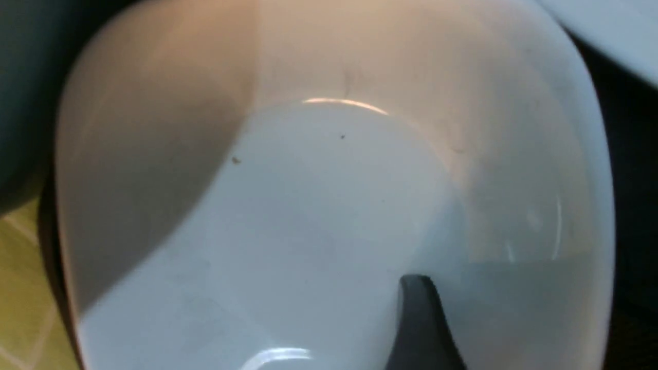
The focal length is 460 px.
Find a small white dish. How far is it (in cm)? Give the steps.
Pixel: (318, 148)
Endpoints: (57, 185), (611, 185)
Apparent span = 611 - 57 = 554 px
Real span ~ 13.5 cm
Depth = focal length * real span / apparent span = 460 * 13.5 / 554 = 11.2 cm
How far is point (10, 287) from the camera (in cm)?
16.4
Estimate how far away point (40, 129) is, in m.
0.116
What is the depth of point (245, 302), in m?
0.133
